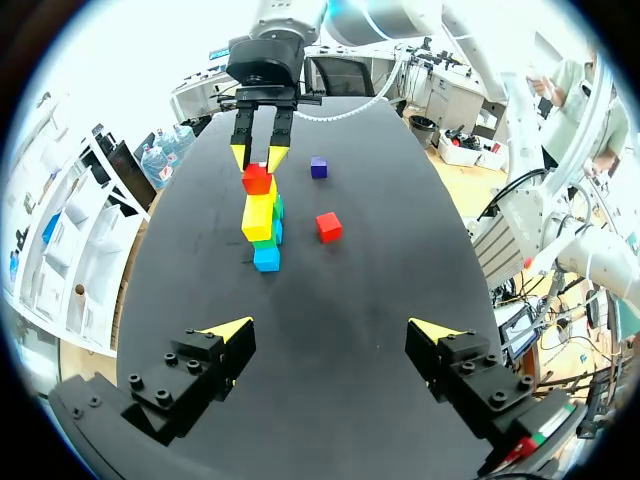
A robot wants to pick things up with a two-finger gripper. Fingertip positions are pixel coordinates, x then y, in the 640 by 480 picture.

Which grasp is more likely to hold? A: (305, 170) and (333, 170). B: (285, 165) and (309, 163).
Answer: A

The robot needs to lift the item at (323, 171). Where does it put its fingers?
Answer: [[306, 171], [332, 170]]

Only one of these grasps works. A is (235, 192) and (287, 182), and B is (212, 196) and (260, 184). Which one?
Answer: A

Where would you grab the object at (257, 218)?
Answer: [[232, 203], [292, 183]]

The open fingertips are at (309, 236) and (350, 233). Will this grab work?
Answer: Yes

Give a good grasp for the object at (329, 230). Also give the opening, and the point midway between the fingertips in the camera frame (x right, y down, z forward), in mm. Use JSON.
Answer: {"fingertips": [[312, 236], [343, 226]], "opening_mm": 52, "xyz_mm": [-2, -21, 327]}

